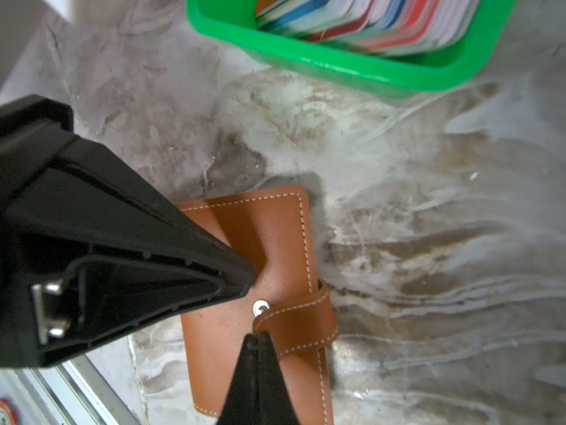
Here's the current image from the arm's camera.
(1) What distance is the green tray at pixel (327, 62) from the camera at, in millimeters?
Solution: 73 millimeters
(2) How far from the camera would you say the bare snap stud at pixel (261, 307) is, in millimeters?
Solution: 111 millimeters
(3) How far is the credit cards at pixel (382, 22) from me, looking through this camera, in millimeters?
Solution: 73 millimeters
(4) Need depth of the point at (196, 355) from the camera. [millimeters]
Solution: 123 millimeters
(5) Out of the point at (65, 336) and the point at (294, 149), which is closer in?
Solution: the point at (65, 336)
